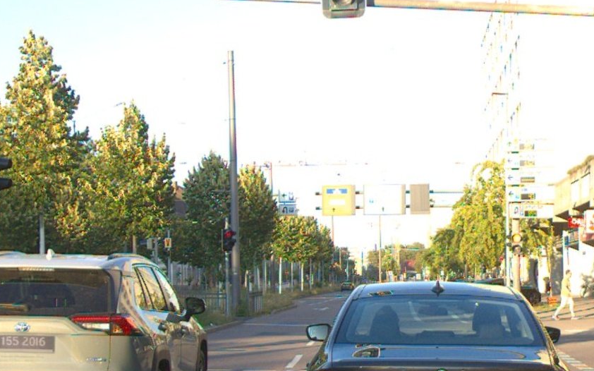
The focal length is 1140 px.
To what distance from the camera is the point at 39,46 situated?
2655 cm

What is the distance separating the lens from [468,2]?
53.8ft

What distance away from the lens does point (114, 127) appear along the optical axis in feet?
114

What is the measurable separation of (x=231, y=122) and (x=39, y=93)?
19.1 meters

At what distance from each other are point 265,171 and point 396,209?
14443 millimetres

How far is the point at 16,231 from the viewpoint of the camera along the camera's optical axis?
6279 centimetres

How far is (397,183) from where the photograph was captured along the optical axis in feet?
245

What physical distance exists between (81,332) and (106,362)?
11.3 inches

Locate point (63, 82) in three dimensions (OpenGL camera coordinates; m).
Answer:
(-5.25, 2.19, -26.41)

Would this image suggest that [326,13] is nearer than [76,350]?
No

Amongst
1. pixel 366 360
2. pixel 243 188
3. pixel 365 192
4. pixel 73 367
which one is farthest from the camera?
pixel 365 192

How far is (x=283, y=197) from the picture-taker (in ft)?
247

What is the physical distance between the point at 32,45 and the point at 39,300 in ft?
54.9

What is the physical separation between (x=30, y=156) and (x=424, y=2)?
43.1 ft

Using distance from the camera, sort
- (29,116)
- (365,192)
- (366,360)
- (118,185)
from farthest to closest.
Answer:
(365,192), (118,185), (29,116), (366,360)

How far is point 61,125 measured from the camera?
1011 inches

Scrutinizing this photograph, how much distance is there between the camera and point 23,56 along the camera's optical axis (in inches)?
1052

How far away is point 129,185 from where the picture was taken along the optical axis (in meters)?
34.5

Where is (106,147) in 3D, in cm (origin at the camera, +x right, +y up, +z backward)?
(-563, 107, -3458)

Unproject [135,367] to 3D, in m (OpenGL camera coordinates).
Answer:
(-1.24, -1.35, -8.86)

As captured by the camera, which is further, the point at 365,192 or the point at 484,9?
the point at 365,192

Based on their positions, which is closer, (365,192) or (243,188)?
(243,188)

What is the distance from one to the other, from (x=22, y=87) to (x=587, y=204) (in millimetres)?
41864
